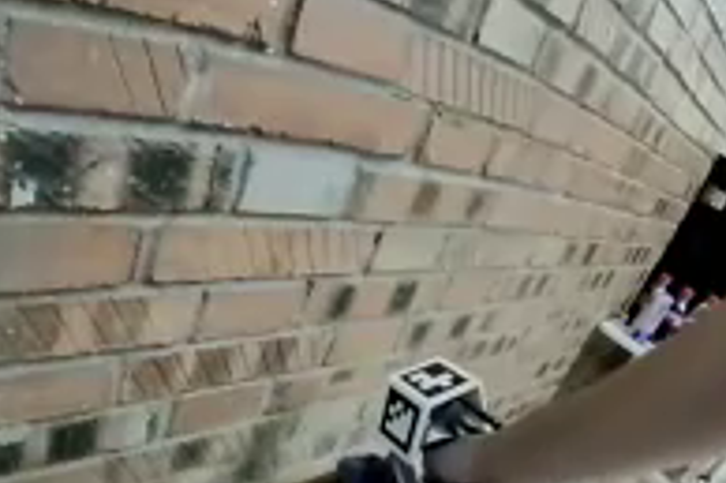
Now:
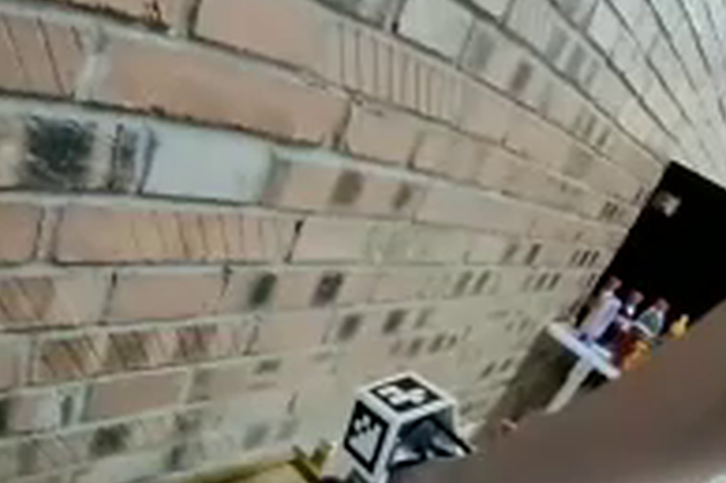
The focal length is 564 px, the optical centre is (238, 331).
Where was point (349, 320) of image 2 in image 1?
[420, 327]
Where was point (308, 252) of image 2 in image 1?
[386, 262]
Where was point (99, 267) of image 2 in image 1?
[191, 286]
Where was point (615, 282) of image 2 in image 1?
[666, 278]
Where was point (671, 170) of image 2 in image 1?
[719, 163]
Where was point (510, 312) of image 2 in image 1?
[566, 312]
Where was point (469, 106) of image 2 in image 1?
[540, 112]
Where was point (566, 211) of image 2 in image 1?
[622, 210]
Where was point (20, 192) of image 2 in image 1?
[120, 215]
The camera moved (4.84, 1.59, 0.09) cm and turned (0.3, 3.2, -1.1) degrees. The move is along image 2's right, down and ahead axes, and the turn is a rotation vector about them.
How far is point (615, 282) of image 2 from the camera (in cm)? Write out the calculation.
Same point in image 1: (666, 278)
Lens distortion: too large to triangulate
Estimated depth ≈ 121.3 cm
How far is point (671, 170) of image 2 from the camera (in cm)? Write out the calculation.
Same point in image 1: (719, 163)
Lens distortion: too large to triangulate
Estimated depth ≈ 112.8 cm
